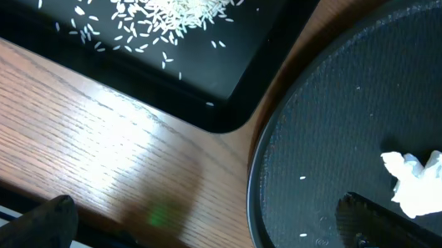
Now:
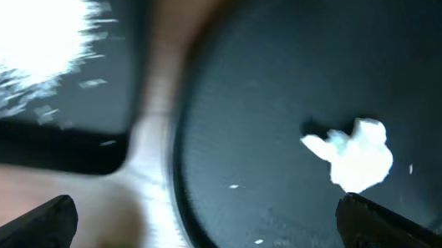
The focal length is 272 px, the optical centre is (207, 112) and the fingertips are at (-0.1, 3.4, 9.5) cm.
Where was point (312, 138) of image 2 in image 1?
[394, 154]
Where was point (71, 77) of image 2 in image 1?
[194, 32]
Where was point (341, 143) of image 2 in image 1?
[417, 167]
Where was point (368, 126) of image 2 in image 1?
out of view
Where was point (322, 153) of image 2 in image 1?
[395, 170]
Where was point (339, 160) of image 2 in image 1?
[410, 181]
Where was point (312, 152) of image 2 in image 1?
[384, 167]
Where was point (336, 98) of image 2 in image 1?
[424, 127]
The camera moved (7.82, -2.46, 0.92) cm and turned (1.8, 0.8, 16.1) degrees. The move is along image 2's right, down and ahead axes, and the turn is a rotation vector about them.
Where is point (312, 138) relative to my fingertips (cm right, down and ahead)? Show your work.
In image 1: (394, 154)
Lens distortion: small
Corrected for the turn = (394, 154) rotated by (-1.8, -0.8, -16.1) degrees = (394, 110)
Parallax in x = 394 - 312 = 82 px
Pixels from centre = 394 - 207 = 187 px
Depth = (focal length · move right - pixels from centre · move ahead) / parallax = (272 · 7.82 - 187 · 0.92) / 82 = (2127.04 - 172.04) / 82 = 1955 / 82 = 23.8 cm
Right of the camera = (x - centre x) · depth / focal length = (312 - 207) · 23.8 / 272 = 9.2 cm
Down from the camera = (y - centre y) · depth / focal length = (138 - 112) · 23.8 / 272 = 2.3 cm
From the fingertips = (right, down, depth) - fingertips = (9.2, 2.3, 23.8) - (-0.1, 3.4, 9.5) = (9.3, -1.1, 14.3) cm
Would closing now pinch that exact spot? no
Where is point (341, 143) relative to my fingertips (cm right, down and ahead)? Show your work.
In image 1: (417, 167)
Lens distortion: small
Corrected for the turn = (417, 167) rotated by (-1.8, -0.8, -16.1) degrees = (420, 116)
Parallax in x = 420 - 341 = 79 px
Pixels from centre = 420 - 207 = 213 px
Depth = (focal length · move right - pixels from centre · move ahead) / parallax = (272 · 7.82 - 213 · 0.92) / 79 = (2127.04 - 195.96) / 79 = 1931.08 / 79 = 24.4 cm
Right of the camera = (x - centre x) · depth / focal length = (341 - 207) · 24.4 / 272 = 12.0 cm
Down from the camera = (y - centre y) · depth / focal length = (143 - 112) · 24.4 / 272 = 2.8 cm
From the fingertips = (right, down, depth) - fingertips = (12.0, 2.8, 24.4) - (-0.1, 3.4, 9.5) = (12.1, -0.6, 14.9) cm
Would closing now pinch that exact spot? no
